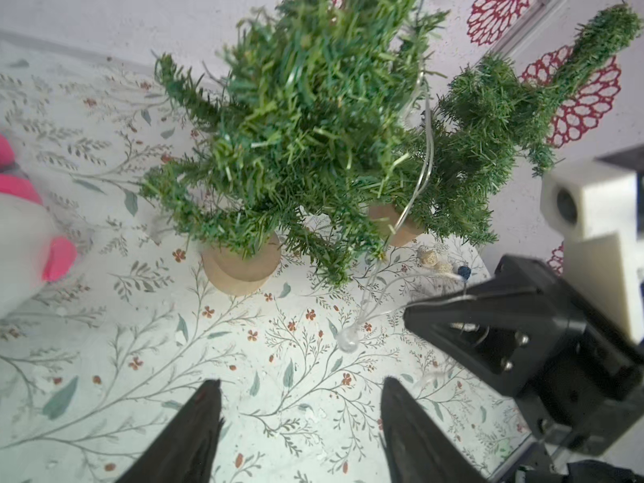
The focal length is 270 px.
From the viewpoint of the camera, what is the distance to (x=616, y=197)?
13.3 cm

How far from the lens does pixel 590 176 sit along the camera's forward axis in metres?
0.139

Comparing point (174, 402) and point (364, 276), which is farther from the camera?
point (364, 276)

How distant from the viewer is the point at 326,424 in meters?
0.338

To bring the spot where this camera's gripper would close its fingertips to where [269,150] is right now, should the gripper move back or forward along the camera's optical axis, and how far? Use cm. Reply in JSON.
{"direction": "forward", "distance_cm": 5.8}

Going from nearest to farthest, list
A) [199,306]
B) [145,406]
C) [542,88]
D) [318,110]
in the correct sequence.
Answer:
[318,110] < [145,406] < [199,306] < [542,88]

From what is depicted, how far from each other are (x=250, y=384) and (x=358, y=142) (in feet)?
0.926

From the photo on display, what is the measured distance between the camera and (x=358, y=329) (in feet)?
1.381

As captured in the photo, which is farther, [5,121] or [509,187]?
[509,187]

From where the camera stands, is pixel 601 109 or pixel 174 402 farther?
pixel 601 109

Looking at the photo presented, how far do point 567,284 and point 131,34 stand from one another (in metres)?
0.643

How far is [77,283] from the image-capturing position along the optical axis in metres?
0.272

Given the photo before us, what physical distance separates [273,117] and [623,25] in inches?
17.06

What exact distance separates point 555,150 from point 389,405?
2.623 feet

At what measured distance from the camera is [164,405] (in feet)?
0.871

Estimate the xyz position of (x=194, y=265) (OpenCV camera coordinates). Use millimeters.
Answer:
(-166, 29, 340)

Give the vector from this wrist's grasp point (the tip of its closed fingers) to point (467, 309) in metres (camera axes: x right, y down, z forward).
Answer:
(0.094, -0.011, 0.075)

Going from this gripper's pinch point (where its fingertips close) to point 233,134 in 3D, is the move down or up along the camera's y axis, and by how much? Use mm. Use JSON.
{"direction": "up", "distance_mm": 105}

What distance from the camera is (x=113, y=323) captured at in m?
0.273

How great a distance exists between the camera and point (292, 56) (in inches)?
5.26

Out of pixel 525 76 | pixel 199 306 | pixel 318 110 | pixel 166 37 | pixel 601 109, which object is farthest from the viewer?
pixel 525 76

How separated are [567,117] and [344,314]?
0.660m

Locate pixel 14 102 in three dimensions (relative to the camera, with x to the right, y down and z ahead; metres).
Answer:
(-0.390, -0.166, 0.316)

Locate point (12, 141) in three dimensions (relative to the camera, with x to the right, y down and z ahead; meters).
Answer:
(-0.369, -0.111, 0.297)

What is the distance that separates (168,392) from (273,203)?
0.221m

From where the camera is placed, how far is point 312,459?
0.313m

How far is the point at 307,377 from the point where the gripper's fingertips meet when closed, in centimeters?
28.1
